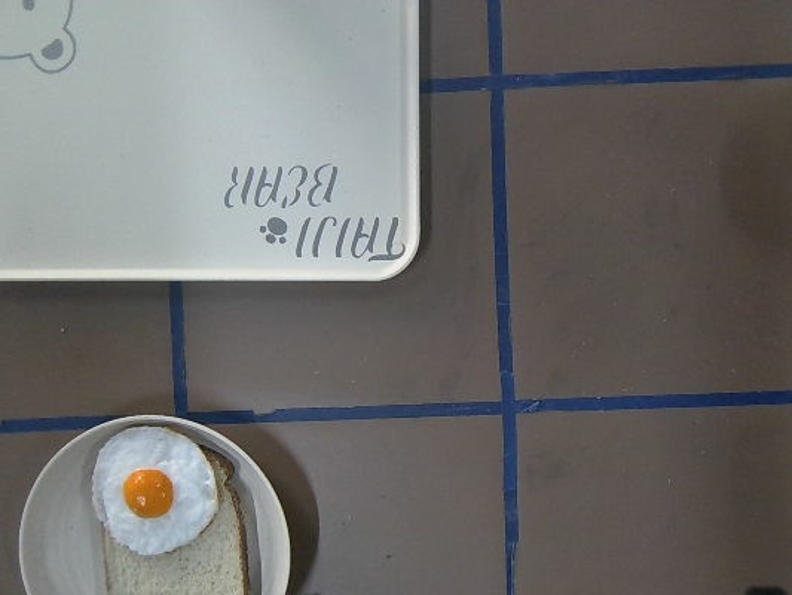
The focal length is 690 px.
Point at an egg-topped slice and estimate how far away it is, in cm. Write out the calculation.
Location: (153, 476)
Endpoints: (155, 427), (155, 554)
Apparent size = 554 - 427 = 127 px
True size ≈ 9.1 cm
Depth = focal length × true size / apparent size = 690 × 9.1 / 127 = 49.4 cm
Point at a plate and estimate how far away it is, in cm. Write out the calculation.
Location: (61, 531)
Endpoints: (20, 551), (289, 551)
Apparent size = 289 - 20 = 269 px
True size ≈ 19.7 cm
Depth = focal length × true size / apparent size = 690 × 19.7 / 269 = 50.5 cm
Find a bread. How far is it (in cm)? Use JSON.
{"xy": [193, 586], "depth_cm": 50.6}
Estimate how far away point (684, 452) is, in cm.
51.6
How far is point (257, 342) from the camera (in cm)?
51.7
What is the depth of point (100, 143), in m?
0.51
